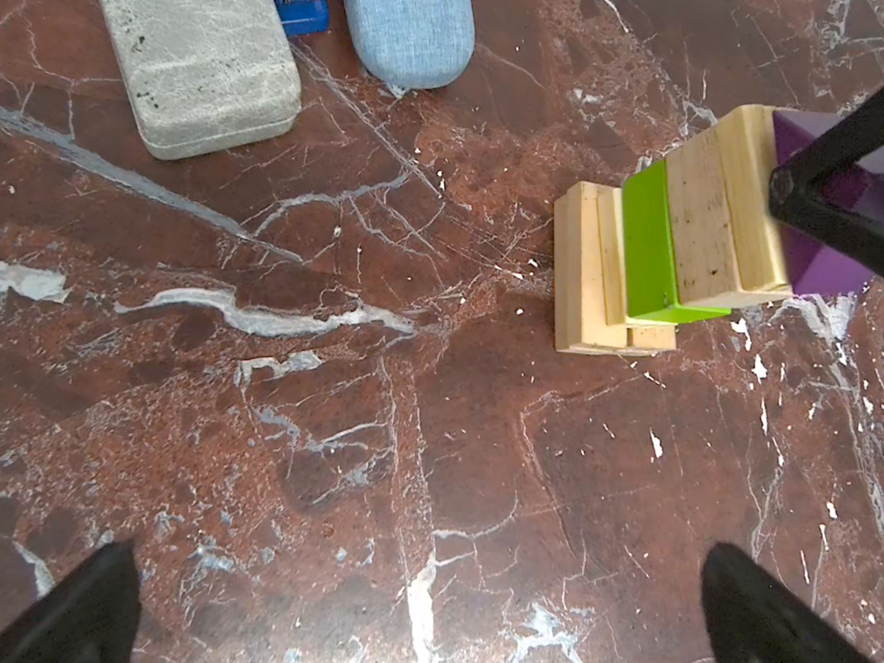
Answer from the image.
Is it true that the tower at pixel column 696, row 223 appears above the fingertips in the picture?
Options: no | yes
yes
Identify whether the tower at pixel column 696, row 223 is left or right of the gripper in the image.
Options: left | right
right
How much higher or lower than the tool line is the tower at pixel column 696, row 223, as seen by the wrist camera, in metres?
up 0.004 m
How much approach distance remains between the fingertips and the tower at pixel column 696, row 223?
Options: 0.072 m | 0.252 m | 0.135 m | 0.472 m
0.135 m
